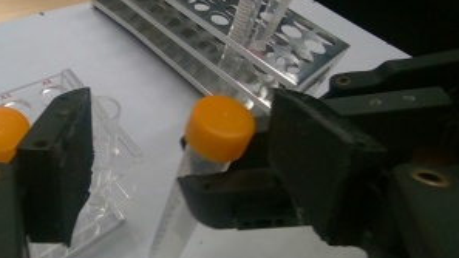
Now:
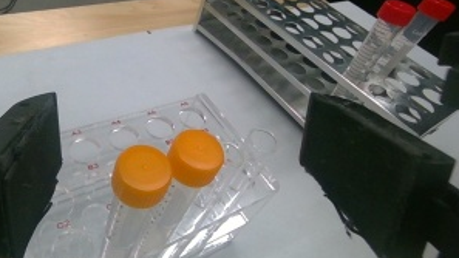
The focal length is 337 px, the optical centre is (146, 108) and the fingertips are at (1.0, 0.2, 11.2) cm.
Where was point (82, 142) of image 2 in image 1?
out of view
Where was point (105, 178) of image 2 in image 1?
out of view
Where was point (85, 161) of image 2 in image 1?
out of view
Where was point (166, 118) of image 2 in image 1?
[22, 99]
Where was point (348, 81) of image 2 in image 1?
[233, 40]
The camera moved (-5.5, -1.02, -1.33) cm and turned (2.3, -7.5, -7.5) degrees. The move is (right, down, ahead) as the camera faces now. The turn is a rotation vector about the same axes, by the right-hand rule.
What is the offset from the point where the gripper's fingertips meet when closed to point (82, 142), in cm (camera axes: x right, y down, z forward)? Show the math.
Match in image 1: out of view, so can't triangulate
Estimated depth ≈ 18.5 cm
Right of the camera = (x − centre x) × depth / focal length = (82 − 146) × 18.5 / 337 = -3.5 cm
Down from the camera = (y − centre y) × depth / focal length = (142 − 108) × 18.5 / 337 = 1.9 cm
Offset = (right, down, depth) − fingertips = (-3.5, 1.9, 18.5) − (1.0, 0.2, 11.2) = (-4.5, 1.7, 7.3) cm
Is that point where the fingertips would close? no
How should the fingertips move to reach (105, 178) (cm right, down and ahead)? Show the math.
Match in image 1: out of view, so can't triangulate
Estimated depth ≈ 17.2 cm
Right of the camera = (x − centre x) × depth / focal length = (105 − 146) × 17.2 / 337 = -2.1 cm
Down from the camera = (y − centre y) × depth / focal length = (178 − 108) × 17.2 / 337 = 3.6 cm
Offset = (right, down, depth) − fingertips = (-2.1, 3.6, 17.2) − (1.0, 0.2, 11.2) = (-3.1, 3.4, 6.0) cm
Is that point where the fingertips would close? no
